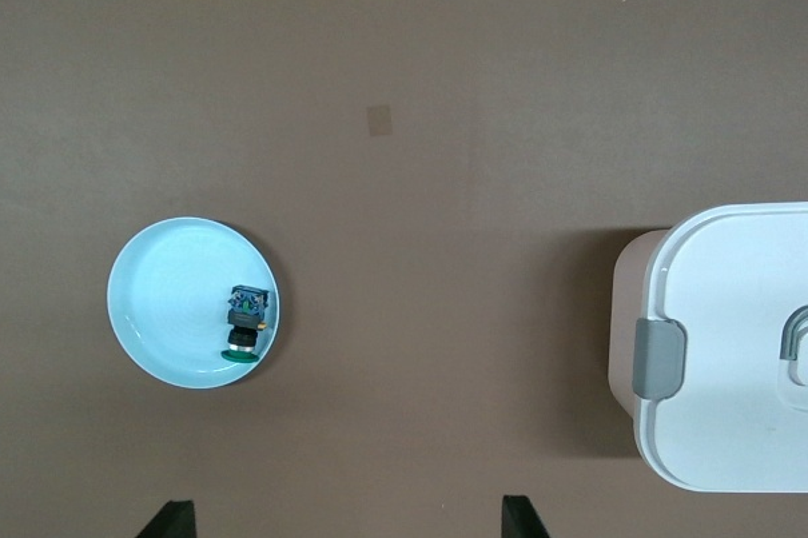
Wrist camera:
the switch at <245, 322> lateral displacement from the jaws: Left 0.135 metres
forward fingertip travel left to the switch at <245, 322>: 0.374 metres
Image vertical correction to aim the jaws at the switch at <245, 322>: Up
